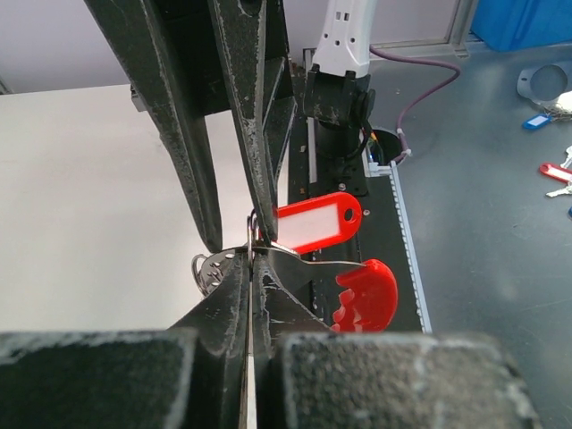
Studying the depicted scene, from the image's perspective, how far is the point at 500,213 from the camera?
20.84 inches

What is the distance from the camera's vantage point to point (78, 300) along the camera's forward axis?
48.7cm

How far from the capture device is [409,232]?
1.697ft

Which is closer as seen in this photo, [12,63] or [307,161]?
[307,161]

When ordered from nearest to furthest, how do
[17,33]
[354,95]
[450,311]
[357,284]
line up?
[357,284] < [450,311] < [354,95] < [17,33]

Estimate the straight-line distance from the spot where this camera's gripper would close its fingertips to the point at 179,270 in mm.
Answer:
387

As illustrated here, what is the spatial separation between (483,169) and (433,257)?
0.591 ft

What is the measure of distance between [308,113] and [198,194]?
0.417 m

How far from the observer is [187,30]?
0.469 feet

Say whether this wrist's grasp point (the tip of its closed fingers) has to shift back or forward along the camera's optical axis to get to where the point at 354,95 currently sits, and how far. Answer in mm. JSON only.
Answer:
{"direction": "forward", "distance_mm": 341}

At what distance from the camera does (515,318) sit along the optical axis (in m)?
0.440

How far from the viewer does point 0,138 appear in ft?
2.344

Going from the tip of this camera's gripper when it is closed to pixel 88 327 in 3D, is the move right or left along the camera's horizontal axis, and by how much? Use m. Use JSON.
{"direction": "left", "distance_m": 0.236}

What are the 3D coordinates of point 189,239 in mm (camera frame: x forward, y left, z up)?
(539, 138, -35)

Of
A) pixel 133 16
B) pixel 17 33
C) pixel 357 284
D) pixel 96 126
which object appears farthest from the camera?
pixel 17 33

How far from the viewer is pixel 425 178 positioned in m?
0.575

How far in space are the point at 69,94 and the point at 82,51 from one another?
0.098 m

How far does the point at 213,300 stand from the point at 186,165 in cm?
5.3

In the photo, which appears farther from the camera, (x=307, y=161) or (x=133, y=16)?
(x=307, y=161)

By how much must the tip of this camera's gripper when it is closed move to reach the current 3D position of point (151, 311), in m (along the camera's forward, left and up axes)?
(0.325, 0.158, -0.105)

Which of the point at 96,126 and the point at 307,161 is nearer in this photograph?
the point at 307,161

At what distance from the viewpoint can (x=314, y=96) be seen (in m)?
0.509

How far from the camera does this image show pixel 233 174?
61.3 centimetres

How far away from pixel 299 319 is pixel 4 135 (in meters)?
0.872

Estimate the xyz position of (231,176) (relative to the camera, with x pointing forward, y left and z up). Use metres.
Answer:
(0.609, 0.089, 0.061)

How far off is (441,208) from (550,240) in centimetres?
12.8

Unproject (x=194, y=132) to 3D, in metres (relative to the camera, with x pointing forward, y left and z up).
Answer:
(0.136, 0.033, 0.029)
